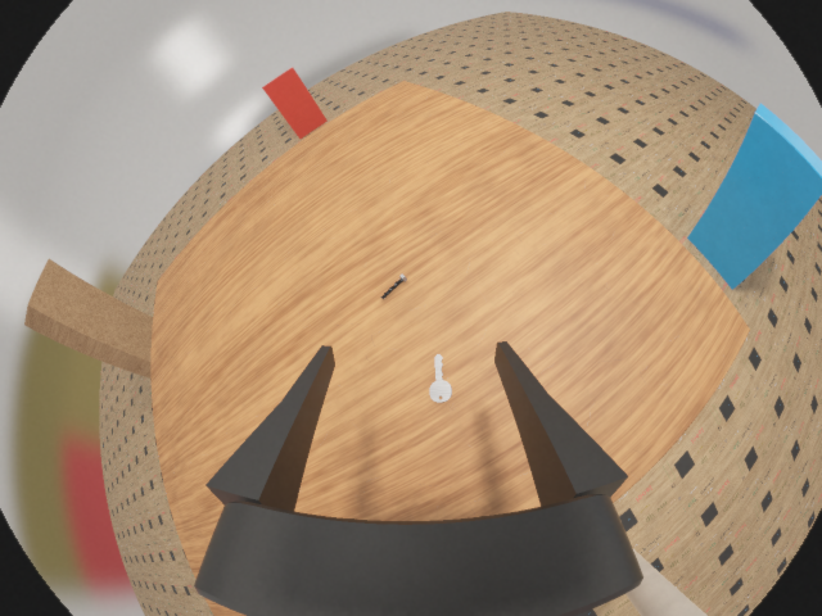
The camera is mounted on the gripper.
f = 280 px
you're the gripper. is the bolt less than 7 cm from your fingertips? no
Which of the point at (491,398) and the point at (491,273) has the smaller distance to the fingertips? the point at (491,398)
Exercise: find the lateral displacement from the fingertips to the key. 2.7 cm to the right
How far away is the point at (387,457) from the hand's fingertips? 15.9 cm
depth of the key 27.5 cm
